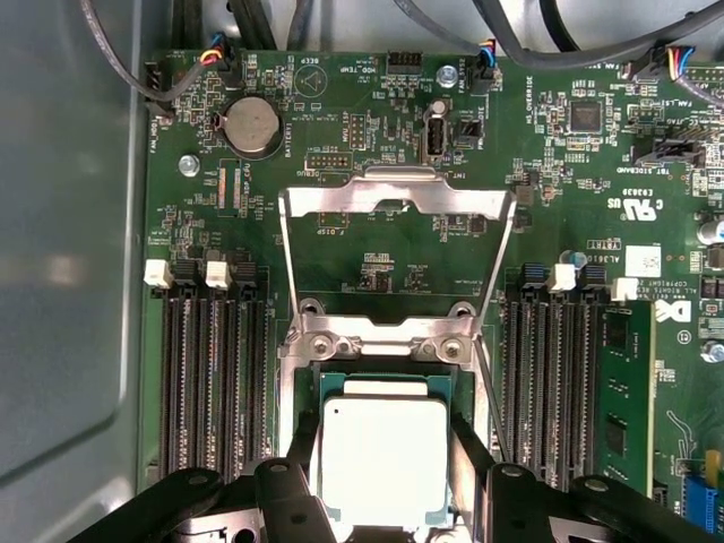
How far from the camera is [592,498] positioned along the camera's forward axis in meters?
0.093

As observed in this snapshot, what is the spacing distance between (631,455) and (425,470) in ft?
0.214

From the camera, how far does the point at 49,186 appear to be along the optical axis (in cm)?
12.2

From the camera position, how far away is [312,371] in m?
0.163

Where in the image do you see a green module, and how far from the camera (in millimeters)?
(622, 386), 147 millimeters

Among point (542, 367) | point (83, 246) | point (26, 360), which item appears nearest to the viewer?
point (26, 360)

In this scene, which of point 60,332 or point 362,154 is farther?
point 362,154

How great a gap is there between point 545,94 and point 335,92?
79 millimetres

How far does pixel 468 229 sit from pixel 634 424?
0.275 feet

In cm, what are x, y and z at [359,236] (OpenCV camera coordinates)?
(0.0, -1.6, 16.7)

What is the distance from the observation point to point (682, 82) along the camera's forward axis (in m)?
0.149

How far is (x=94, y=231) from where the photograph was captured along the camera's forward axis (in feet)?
0.467

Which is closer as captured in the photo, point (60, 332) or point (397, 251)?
point (60, 332)

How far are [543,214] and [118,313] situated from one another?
6.24 inches

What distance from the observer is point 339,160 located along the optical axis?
168 millimetres

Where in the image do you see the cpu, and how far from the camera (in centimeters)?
(385,464), 15.3 centimeters

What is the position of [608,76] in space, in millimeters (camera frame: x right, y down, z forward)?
(94, -77, 167)

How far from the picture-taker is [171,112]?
0.545 ft

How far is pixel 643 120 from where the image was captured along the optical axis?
6.57 inches

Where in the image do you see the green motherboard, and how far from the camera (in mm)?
(373, 266), 167 mm
